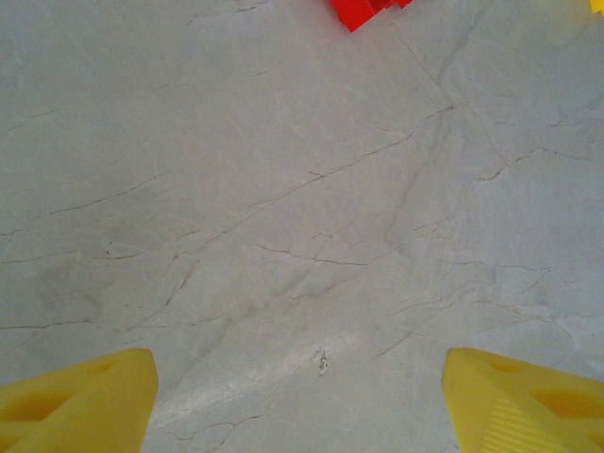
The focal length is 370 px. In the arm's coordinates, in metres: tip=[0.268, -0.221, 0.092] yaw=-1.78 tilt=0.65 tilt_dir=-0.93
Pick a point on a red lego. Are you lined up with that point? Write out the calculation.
Red lego: at (355, 13)
Spot straight below the gripper: (221, 313)
Error right in the image ~ 0.057 m
Error up in the image ~ 0.135 m
Image right, in the arm's axes = (cos(yaw), sin(yaw)) = (cos(-1.78), sin(-1.78)) = (-0.208, -0.978)
Image up, in the arm's axes = (-sin(yaw), cos(yaw)) = (0.978, -0.208)
Move = error right * image right + error up * image up = 0.057 * (-0.208, -0.978) + 0.135 * (0.978, -0.208) = (0.120, -0.084) m
Target = tip + move = (0.268, -0.221) + (0.120, -0.084) = (0.388, -0.305) m
Length of the move = sqrt(0.120**2 + (-0.084)**2) = 0.146 m
Lined up (within 0.02 m)? 0.146 >= 0.02, so no
